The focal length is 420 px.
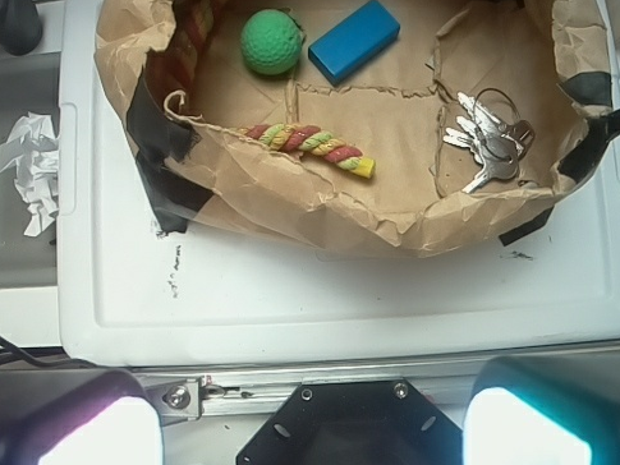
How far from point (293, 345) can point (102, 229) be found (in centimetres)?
16.0

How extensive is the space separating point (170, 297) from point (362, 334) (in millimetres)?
136

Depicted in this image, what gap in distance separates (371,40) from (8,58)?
0.289 m

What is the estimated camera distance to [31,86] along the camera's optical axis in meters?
0.324

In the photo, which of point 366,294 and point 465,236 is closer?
point 465,236

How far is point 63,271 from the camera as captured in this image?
293 mm

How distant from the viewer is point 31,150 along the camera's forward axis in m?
0.318

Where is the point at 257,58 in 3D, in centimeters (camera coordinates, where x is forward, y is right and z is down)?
(27.9, -3.4, -11.5)

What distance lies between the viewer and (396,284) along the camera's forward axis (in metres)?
0.294

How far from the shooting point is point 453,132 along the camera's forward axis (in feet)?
0.997

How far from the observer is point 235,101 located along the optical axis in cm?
30.6

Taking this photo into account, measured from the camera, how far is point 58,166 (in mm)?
305

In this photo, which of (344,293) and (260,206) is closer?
(260,206)

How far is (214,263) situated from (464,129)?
0.202 meters

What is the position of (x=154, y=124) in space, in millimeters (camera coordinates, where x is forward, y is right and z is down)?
(172, -64, -45)

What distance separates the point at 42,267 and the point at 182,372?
135 mm

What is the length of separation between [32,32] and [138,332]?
25.1 cm

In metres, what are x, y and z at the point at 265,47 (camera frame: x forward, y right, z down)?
(0.274, -0.029, -0.120)

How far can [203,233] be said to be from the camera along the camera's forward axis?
11.73 inches

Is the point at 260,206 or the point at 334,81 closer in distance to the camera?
the point at 260,206

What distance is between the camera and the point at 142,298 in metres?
0.292
